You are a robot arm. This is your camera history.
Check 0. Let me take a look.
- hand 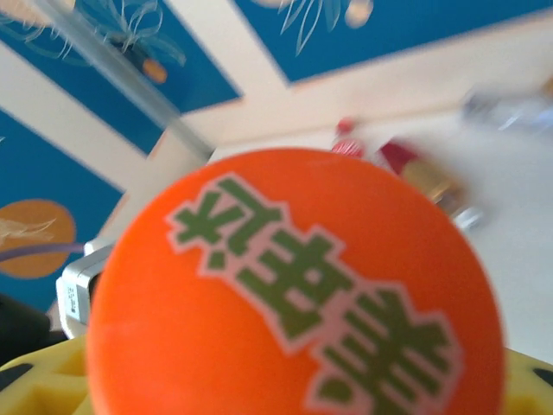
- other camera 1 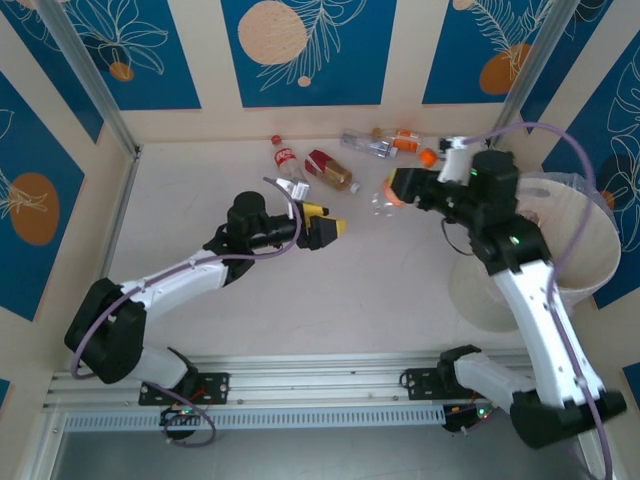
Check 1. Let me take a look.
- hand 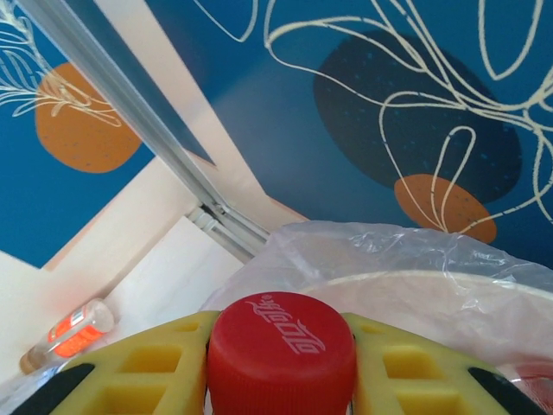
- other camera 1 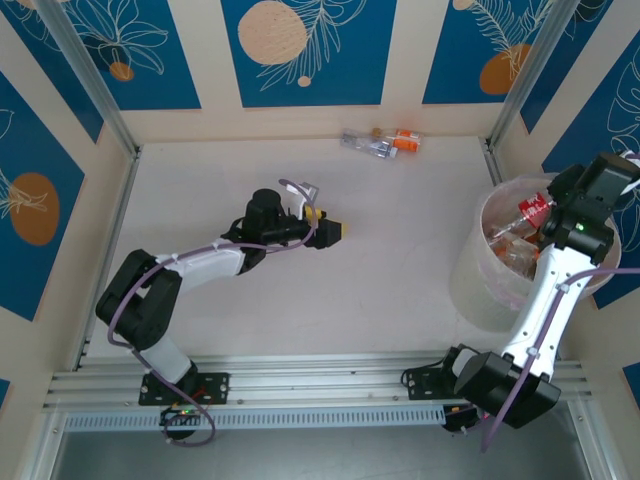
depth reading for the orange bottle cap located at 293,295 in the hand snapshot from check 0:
0.050 m
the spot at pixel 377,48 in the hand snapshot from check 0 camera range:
0.531 m
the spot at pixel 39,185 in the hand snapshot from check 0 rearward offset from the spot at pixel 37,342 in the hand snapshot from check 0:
0.449 m
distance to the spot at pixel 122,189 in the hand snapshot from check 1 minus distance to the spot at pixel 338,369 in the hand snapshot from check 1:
0.497 m
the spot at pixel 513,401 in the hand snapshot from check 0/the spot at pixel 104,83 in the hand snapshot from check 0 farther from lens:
the spot at pixel 104,83 in the hand snapshot from check 0
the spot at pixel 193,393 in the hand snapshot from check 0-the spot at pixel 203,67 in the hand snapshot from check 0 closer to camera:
the spot at pixel 193,393 in the hand snapshot from check 0
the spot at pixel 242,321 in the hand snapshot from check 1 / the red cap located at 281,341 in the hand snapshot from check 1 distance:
0.011 m
